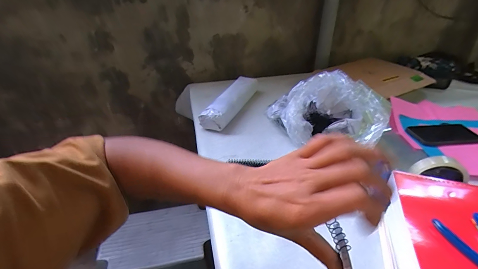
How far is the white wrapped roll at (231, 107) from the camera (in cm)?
83.2
